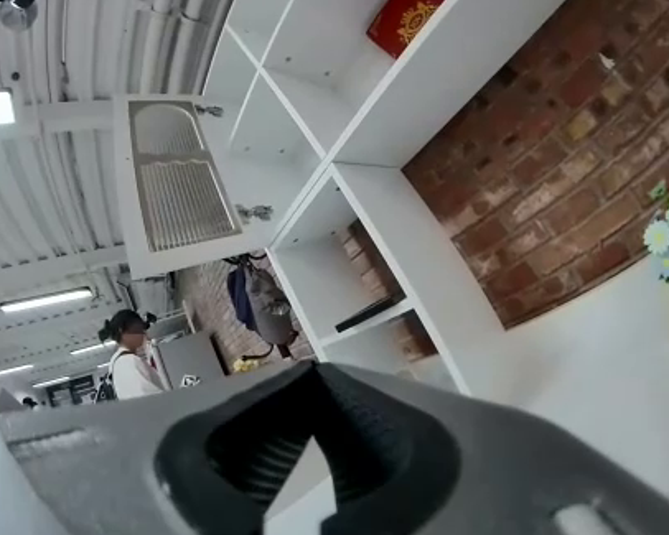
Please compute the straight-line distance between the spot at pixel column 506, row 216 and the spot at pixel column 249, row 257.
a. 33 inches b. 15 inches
a.
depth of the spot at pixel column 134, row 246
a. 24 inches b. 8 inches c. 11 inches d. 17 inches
d.
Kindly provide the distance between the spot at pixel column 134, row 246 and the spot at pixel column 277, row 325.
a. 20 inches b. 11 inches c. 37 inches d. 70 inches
a.
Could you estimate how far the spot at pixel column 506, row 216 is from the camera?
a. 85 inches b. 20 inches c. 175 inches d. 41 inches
b.
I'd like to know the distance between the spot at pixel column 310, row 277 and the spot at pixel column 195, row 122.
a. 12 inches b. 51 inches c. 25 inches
c.
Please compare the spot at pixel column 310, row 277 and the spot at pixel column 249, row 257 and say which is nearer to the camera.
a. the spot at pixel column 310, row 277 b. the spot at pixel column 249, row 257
a.
